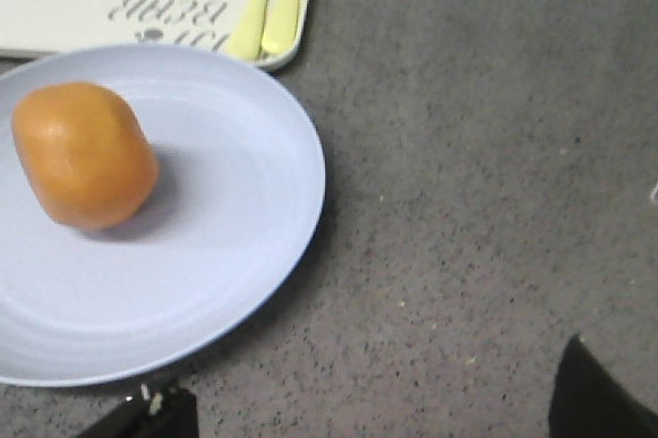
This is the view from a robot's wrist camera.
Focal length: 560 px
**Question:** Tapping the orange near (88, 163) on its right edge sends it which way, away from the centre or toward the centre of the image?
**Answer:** Away from the centre

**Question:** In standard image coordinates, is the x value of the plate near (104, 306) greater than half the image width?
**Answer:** No

